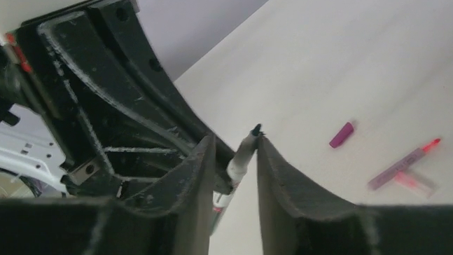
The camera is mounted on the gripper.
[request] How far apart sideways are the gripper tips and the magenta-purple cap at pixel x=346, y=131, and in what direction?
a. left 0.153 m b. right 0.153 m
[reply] b.
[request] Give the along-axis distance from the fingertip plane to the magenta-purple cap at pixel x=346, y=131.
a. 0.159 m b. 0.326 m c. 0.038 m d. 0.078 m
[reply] a.
